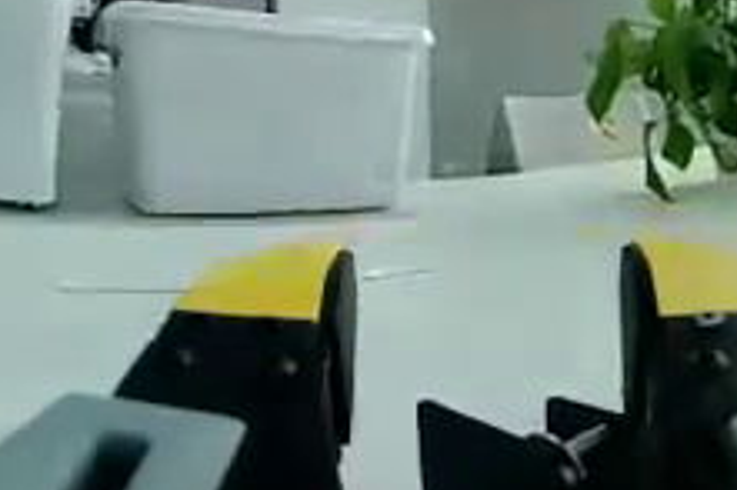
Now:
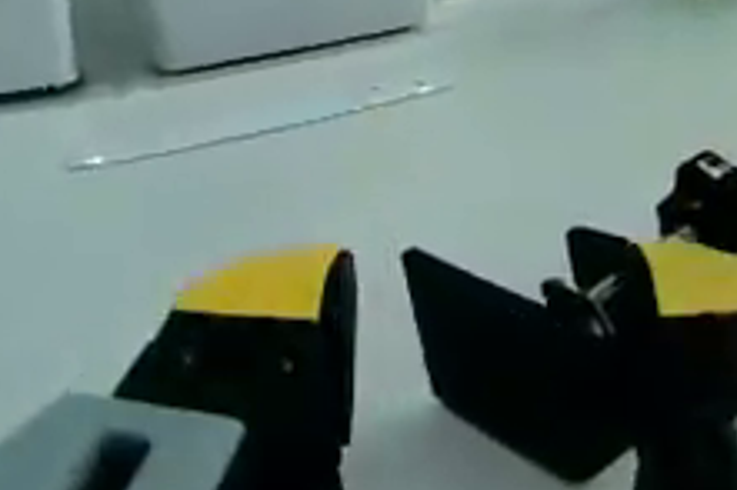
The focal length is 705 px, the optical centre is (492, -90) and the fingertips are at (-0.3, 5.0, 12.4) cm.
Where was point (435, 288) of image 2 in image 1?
[431, 427]
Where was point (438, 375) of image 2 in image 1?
out of view
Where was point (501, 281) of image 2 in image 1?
[487, 420]
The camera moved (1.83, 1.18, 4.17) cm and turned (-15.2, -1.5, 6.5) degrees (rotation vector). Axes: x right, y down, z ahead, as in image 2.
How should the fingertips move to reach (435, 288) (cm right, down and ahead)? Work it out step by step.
Same point in image 1: (431, 427)
Lens distortion: too large to triangulate
Depth by eye ~ 13.2 cm
Right of the camera ~ -1.2 cm
Down from the camera ~ 7.9 cm
Offset = (right, down, depth) - fingertips = (-1.2, 7.9, 13.2) - (-0.3, 5.0, 12.4) = (-0.9, 2.9, 0.8) cm
If I closed now, would that point be between the fingertips? no
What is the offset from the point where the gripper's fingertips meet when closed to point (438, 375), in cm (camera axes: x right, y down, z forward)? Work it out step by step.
Same point in image 1: out of view, so can't triangulate
Depth by eye ~ 14.0 cm
Right of the camera ~ -1.3 cm
Down from the camera ~ 11.0 cm
Offset = (right, down, depth) - fingertips = (-1.3, 11.0, 14.0) - (-0.3, 5.0, 12.4) = (-1.0, 6.0, 1.6) cm
If I closed now, would that point be between the fingertips? no
